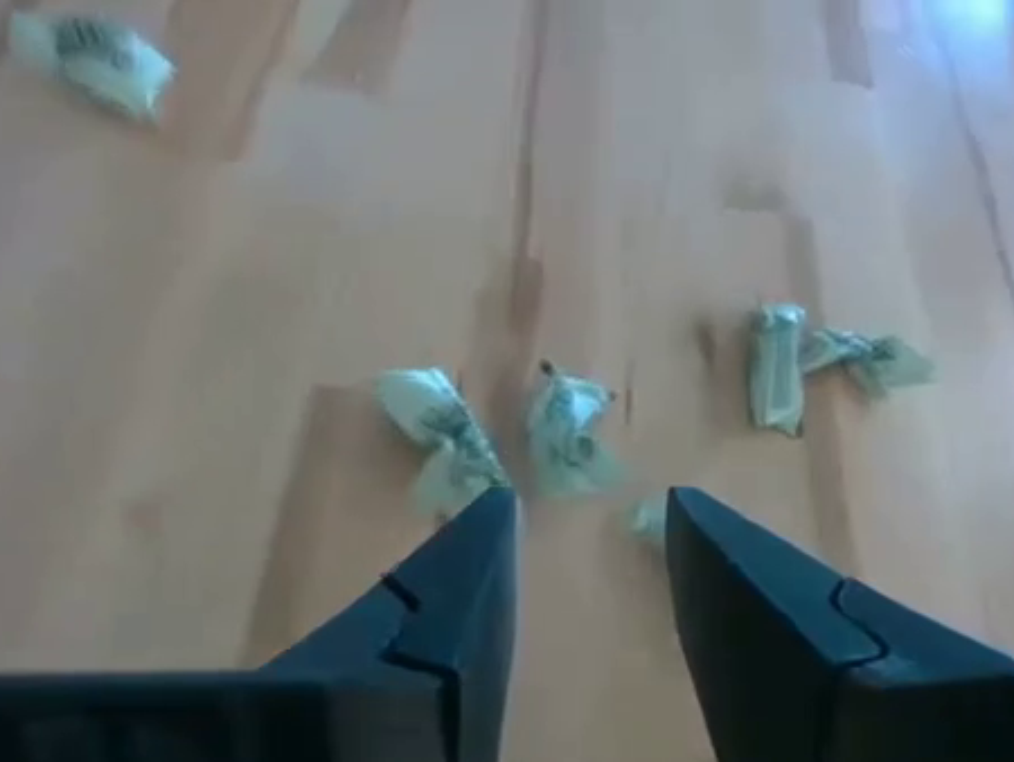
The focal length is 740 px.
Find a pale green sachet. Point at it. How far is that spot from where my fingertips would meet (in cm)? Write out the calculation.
Where the fingertips would meet: at (609, 528), depth ≈ 10.9 cm
Pale green sachet: at (575, 465), depth ≈ 21.5 cm
Ahead = object depth - fingertip depth = 21.5 - 10.9 = 10.6 cm
Right of the fingertips ≈ 0.0 cm
Down from the fingertips ≈ 0.0 cm
Straight-line distance = sqrt(ahead^2 + right^2 + down^2) = sqrt(10.6^2 + 0.0^2 + 0.0^2) = 10.6 cm
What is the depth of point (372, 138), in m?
0.270
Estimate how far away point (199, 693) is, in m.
0.034
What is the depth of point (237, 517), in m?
0.199
